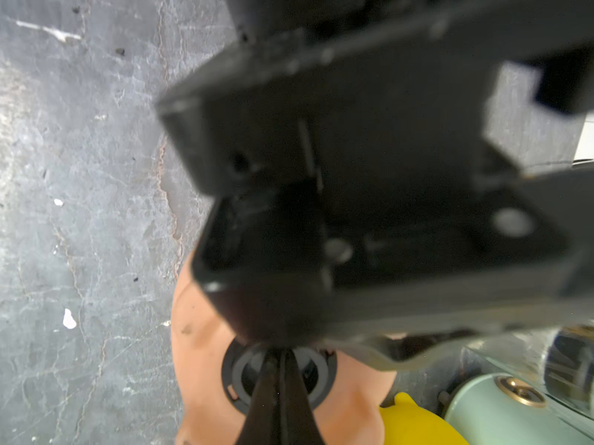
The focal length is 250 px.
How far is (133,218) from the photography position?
0.144m

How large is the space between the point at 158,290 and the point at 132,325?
2.6 centimetres

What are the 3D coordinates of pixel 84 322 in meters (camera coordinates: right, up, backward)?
(-0.128, -0.056, -0.139)

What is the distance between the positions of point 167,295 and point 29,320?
0.071 metres

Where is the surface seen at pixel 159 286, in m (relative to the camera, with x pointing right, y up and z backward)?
(-0.090, -0.039, -0.156)

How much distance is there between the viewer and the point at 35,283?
12.7 cm

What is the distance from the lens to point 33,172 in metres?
0.120

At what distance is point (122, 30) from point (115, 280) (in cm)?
13.4

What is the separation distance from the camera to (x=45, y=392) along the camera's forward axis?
0.444 feet

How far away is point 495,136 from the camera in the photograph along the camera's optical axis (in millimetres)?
286

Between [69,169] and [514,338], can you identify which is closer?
[69,169]

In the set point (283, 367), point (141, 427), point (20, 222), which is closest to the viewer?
point (283, 367)

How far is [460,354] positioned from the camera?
314 millimetres

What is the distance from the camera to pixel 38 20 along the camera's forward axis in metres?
0.114

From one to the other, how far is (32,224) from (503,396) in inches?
16.52

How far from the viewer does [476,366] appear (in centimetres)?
33.1

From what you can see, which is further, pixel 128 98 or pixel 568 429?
pixel 568 429

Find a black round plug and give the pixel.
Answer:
(318, 374)
